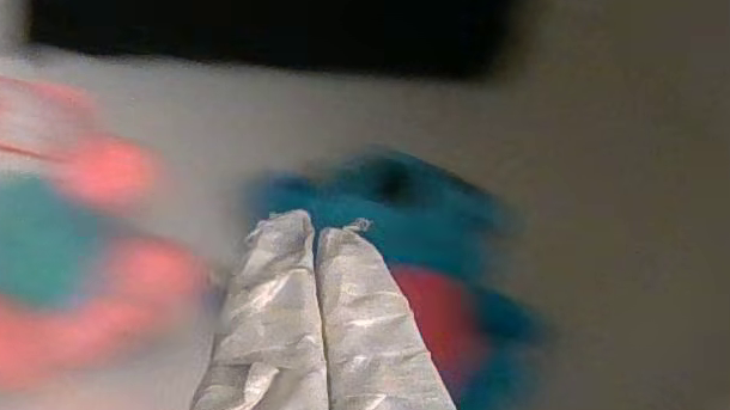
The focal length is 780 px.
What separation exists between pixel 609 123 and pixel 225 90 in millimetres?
347

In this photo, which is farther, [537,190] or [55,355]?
[537,190]

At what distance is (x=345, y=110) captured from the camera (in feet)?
1.970

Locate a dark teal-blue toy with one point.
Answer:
(409,193)

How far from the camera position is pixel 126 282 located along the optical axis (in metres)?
0.396

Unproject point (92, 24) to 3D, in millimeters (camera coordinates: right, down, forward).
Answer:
(-205, -136, 569)

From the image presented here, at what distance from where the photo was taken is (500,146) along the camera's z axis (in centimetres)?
63.5

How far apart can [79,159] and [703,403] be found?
0.399m

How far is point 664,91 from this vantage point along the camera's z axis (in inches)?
31.80

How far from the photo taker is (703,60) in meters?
0.790

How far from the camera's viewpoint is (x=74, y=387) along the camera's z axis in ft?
1.111

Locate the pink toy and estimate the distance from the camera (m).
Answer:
(11, 228), 0.398 m

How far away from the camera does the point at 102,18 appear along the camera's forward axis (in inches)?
22.43

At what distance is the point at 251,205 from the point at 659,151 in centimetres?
39.5

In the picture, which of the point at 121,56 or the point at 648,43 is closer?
the point at 121,56

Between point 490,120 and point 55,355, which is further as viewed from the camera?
point 490,120

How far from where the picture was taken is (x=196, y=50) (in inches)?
23.42

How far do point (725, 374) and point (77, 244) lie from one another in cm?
40.1

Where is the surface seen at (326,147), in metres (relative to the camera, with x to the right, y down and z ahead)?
(-0.030, -0.040, 0.556)
